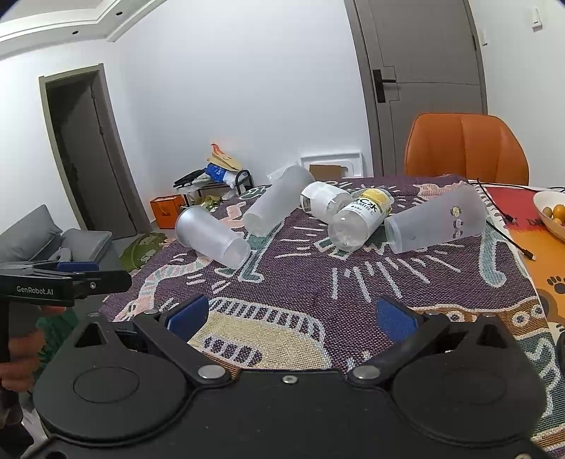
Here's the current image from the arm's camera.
| nearer to lens (the white label at (325,197) / the plastic bottle at (360,219)) | The plastic bottle. |
| pixel (234,136) depth (from camera) | 2029 millimetres. |
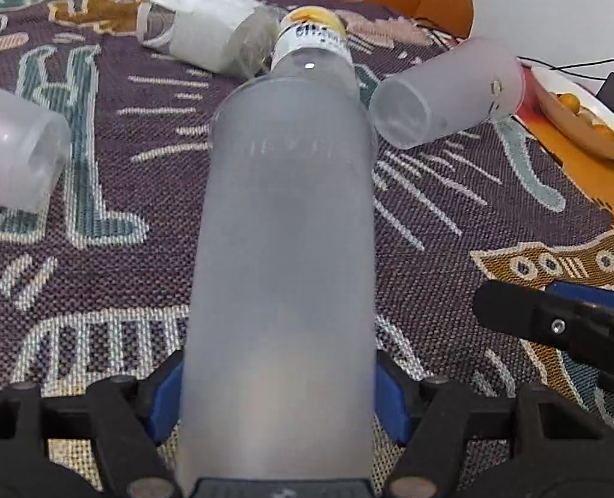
| nearer to lens (the frosted cup at (287,236) / the yellow cap at (311,44)) | The frosted cup. |
| pixel (36,301) depth (from camera) | 175 millimetres. |
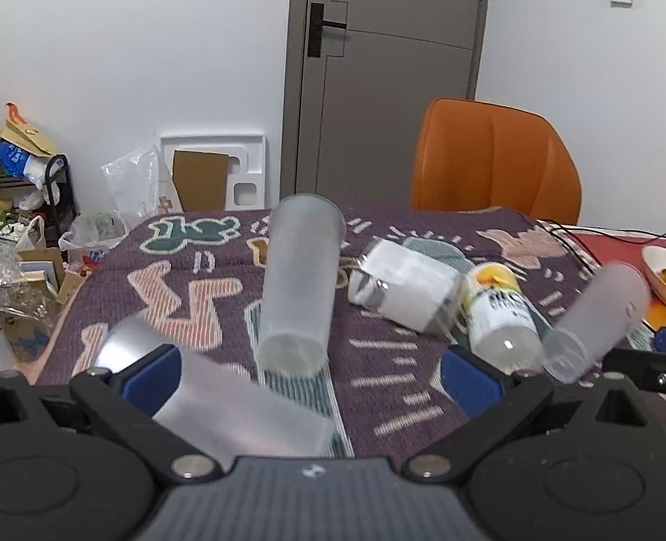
| nearer to lens (the orange chair at (496,161) / pixel (119,477)) | Pixel (119,477). |
| pixel (93,219) depth (from camera) | 1490 millimetres. |
